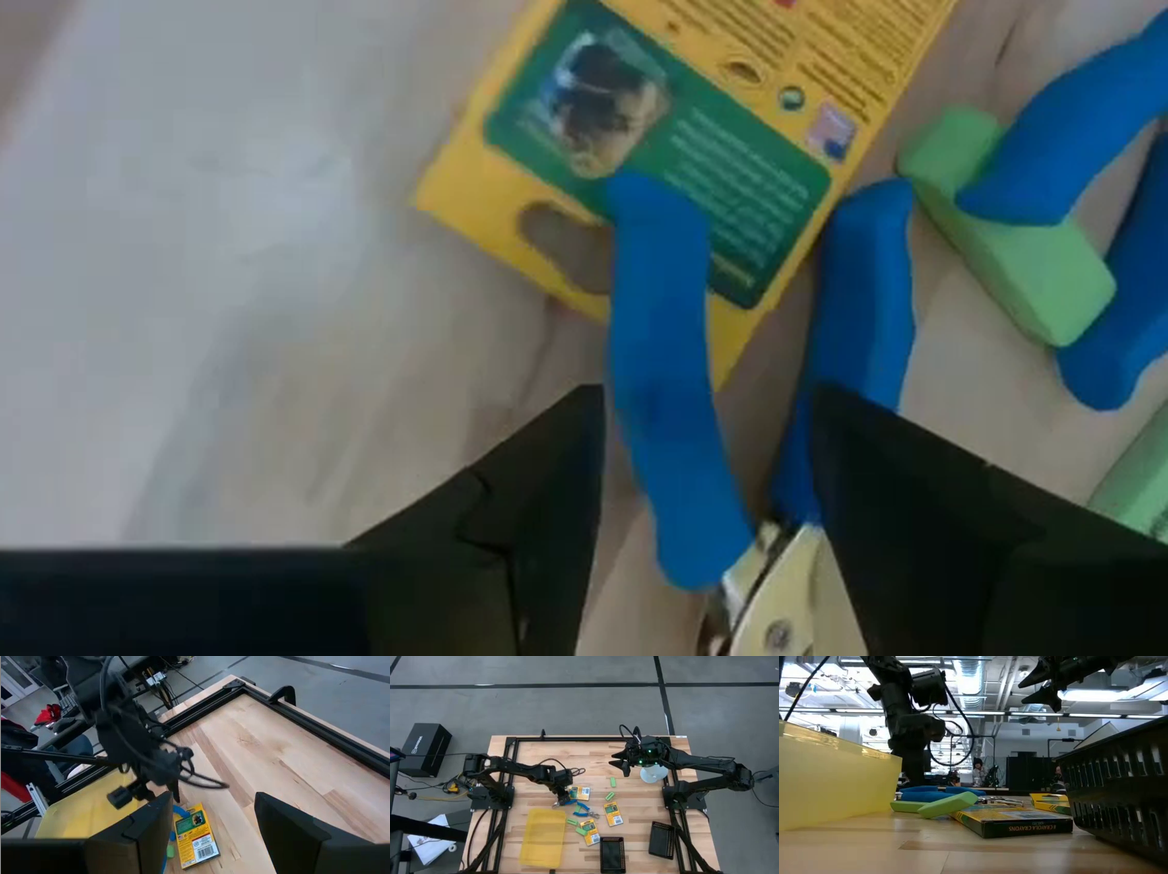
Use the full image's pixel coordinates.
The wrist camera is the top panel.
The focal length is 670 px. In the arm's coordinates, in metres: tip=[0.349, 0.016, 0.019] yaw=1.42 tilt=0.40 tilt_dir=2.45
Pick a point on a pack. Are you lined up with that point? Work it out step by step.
Pack: pixel (710, 100)
Where the gripper would land: (696, 397)
Error right in the image ≈ 0.006 m
Error up in the image ≈ 0.055 m
Image right, in the arm's axes = (cos(yaw), sin(yaw)) = (cos(1.42), sin(1.42)) = (0.150, 0.989)
Image up, in the arm's axes = (-sin(yaw), cos(yaw)) = (-0.989, 0.150)
Move = error right × image right + error up × image up = 0.006 × (0.150, 0.989) + 0.055 × (-0.989, 0.150) = (-0.053, 0.014) m
Target = tip + move = (0.349, 0.016) + (-0.053, 0.014) = (0.296, 0.030) m
Distance to move = √((-0.053)² + 0.014²) = 0.055 m
Lined up (within 0.02 m)? 0.055 ≥ 0.02, so no
